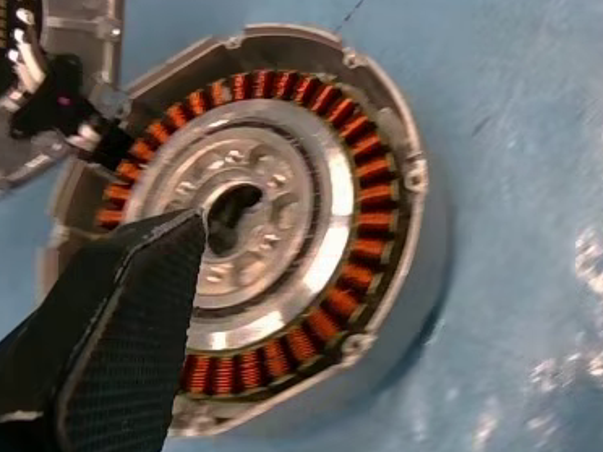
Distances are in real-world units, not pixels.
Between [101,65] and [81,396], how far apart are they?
0.112 metres

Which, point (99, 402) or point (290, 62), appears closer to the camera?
point (99, 402)

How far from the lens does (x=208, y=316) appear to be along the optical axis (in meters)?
0.139

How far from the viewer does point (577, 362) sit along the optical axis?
0.130 metres

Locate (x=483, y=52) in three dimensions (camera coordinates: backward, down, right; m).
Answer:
(-0.165, -0.047, 0.049)

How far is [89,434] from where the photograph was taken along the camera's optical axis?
68mm

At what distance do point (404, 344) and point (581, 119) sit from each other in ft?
0.229

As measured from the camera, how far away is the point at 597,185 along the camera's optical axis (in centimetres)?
14.0

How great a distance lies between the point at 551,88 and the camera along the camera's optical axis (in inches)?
6.03

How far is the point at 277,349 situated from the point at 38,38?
0.296 feet

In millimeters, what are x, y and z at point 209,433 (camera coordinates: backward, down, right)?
(-125, 39, -17)

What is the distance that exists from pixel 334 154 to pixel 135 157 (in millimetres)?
52

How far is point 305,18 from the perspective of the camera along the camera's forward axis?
0.641 feet

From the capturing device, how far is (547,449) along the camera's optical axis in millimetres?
127

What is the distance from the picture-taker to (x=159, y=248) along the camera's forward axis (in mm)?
87

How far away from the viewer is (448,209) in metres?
0.153

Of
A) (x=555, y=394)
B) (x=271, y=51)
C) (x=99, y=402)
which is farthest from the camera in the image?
(x=271, y=51)

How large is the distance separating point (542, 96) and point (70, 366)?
0.130 metres

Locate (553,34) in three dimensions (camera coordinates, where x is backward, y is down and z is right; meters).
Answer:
(-0.158, -0.050, 0.066)

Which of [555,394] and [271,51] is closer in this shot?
[555,394]

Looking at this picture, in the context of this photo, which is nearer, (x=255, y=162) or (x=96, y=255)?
(x=96, y=255)

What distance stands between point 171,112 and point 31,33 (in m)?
0.036

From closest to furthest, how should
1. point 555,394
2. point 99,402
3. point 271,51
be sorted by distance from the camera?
point 99,402, point 555,394, point 271,51
